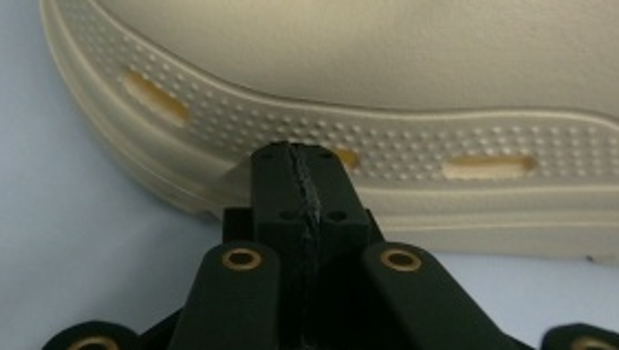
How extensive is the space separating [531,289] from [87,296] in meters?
0.123

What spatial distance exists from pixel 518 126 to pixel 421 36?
3.1 centimetres

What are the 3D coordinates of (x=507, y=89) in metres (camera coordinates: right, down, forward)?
(0.044, -0.019, 0.112)

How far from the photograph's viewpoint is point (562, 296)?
14.6cm

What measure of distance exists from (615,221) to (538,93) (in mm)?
44

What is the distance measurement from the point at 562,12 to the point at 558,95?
0.018 metres

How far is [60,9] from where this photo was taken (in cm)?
10.6

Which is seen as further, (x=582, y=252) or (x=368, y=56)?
(x=582, y=252)

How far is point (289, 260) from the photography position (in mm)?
77

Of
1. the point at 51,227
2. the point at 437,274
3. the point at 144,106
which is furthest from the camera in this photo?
the point at 51,227

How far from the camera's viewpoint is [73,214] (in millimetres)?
127

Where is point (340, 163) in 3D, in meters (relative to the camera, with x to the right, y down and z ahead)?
(0.006, -0.002, 0.094)

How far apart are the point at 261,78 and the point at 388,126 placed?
33 mm

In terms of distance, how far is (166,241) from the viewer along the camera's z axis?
0.130 m

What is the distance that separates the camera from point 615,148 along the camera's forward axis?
0.389 ft

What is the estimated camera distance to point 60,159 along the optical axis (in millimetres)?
132

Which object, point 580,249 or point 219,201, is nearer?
point 219,201

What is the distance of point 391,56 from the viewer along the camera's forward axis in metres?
0.109

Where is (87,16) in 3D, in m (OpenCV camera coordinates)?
(-0.051, -0.036, 0.102)

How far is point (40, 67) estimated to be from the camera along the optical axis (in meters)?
0.142

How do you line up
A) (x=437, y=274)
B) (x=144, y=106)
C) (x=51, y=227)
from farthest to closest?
(x=51, y=227) → (x=144, y=106) → (x=437, y=274)

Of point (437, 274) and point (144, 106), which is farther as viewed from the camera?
point (144, 106)

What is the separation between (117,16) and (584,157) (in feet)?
0.379
